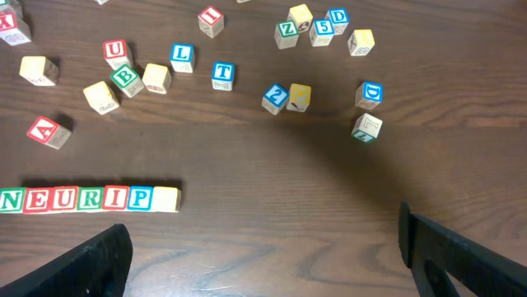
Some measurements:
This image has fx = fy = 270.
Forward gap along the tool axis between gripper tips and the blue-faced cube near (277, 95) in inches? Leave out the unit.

12.6

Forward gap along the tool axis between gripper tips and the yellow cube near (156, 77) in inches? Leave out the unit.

12.5

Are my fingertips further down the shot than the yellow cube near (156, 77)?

yes

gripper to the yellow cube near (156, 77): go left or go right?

left

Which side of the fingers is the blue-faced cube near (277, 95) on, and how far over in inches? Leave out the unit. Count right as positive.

+0.9

